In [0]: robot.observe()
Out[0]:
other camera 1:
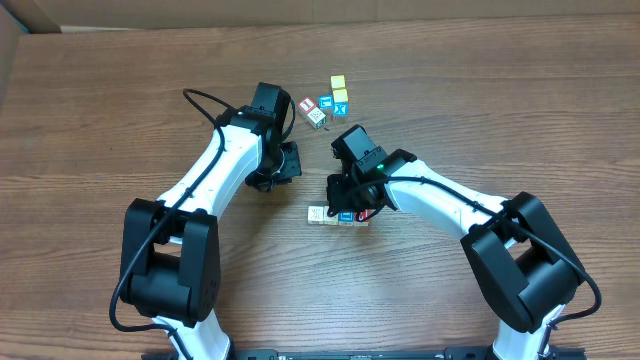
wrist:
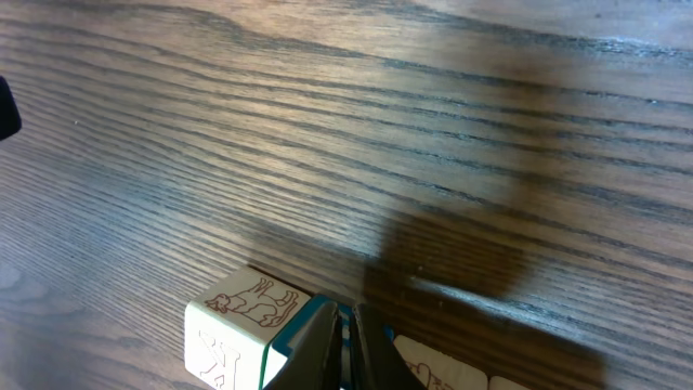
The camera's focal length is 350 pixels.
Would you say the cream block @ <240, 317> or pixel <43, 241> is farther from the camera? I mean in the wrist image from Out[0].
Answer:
pixel <43, 241>
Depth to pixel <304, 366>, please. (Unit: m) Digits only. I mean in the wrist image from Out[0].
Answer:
0.061
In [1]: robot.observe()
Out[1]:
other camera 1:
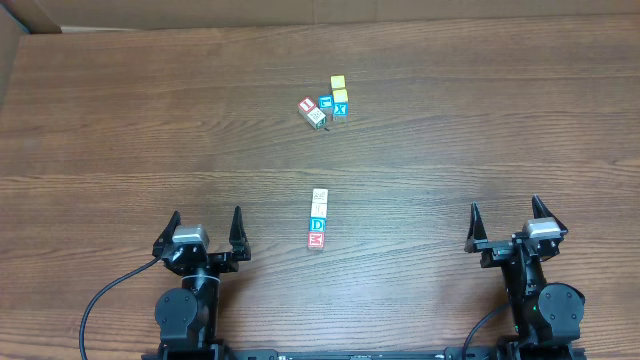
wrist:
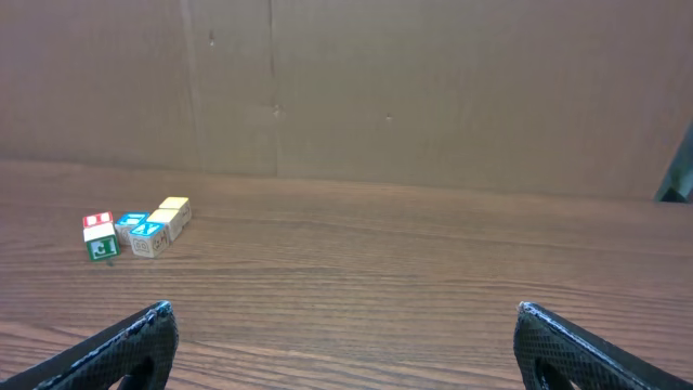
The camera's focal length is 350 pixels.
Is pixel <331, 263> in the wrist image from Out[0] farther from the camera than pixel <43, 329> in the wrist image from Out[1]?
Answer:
No.
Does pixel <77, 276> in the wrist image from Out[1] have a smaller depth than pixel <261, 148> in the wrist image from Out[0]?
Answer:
No.
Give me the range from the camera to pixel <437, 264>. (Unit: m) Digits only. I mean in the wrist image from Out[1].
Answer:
0.421
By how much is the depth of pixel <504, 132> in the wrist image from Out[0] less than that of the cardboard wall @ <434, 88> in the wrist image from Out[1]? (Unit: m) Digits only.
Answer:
0.466
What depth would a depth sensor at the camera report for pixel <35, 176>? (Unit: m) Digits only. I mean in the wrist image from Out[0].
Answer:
0.186
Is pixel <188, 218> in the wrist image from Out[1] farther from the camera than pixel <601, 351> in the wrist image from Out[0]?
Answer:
Yes.
